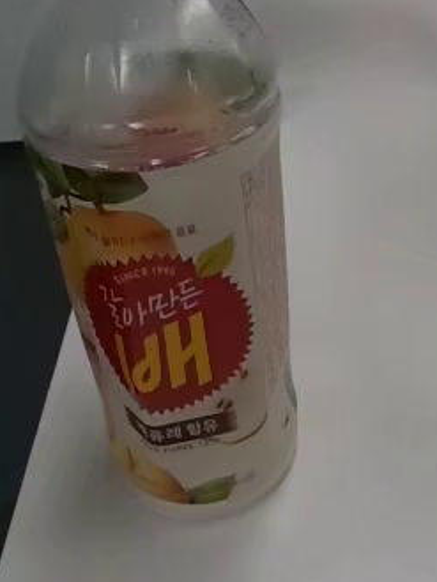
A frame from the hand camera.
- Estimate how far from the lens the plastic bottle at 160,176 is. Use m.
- 0.152 m.
